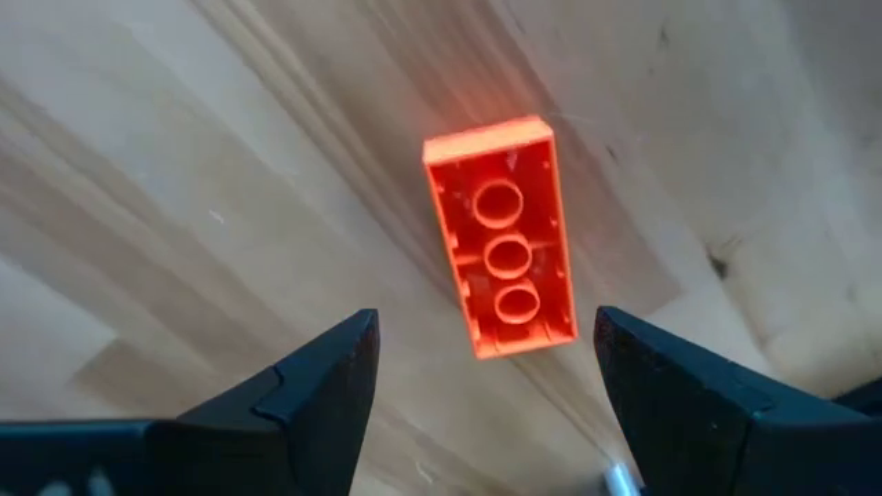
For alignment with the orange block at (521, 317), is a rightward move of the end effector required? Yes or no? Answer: Yes
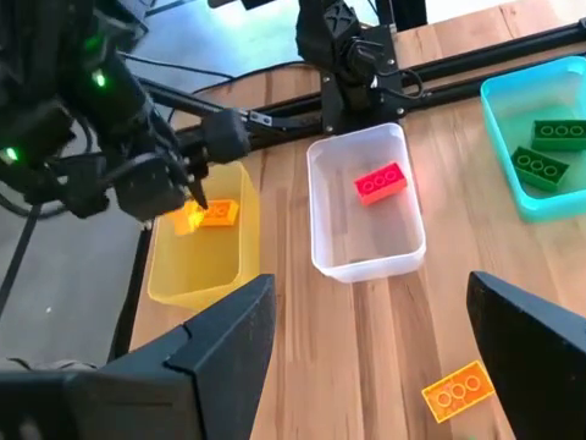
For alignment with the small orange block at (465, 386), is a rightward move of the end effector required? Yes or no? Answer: Yes
